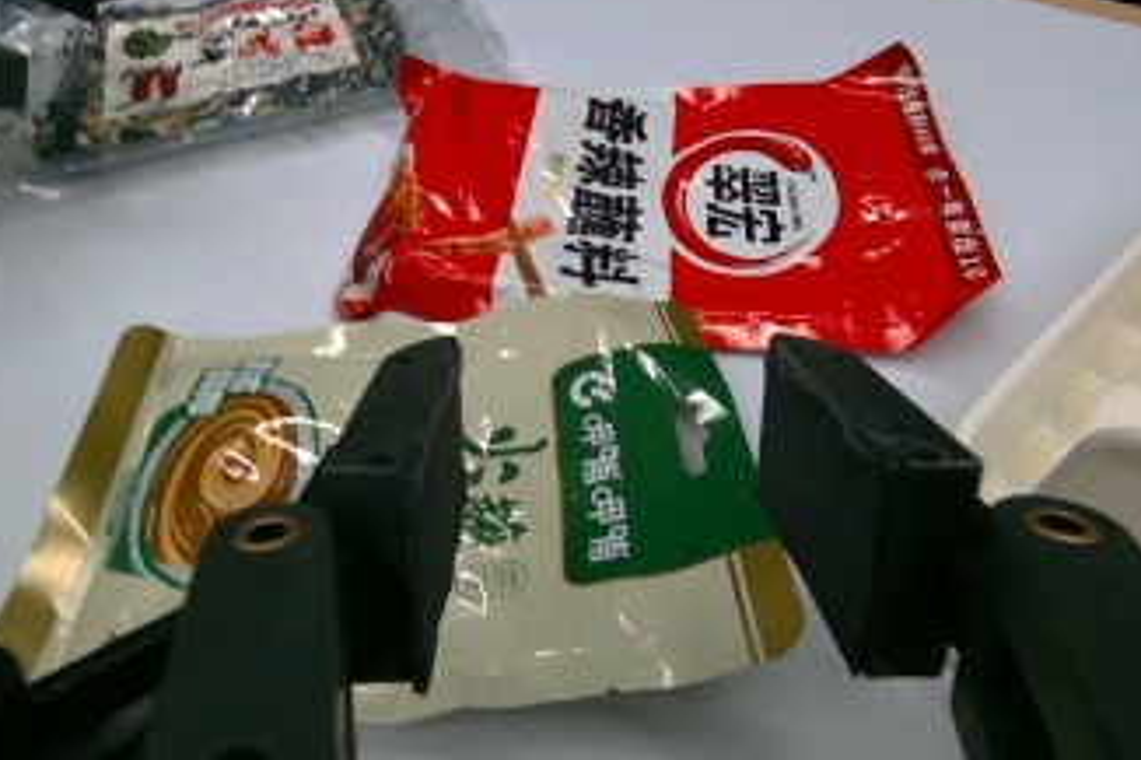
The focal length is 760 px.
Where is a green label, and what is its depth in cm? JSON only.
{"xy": [659, 495], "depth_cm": 18.3}
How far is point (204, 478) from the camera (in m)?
0.189
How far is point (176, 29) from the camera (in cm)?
39.8
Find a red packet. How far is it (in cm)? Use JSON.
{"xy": [764, 201], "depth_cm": 28.5}
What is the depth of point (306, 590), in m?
0.062
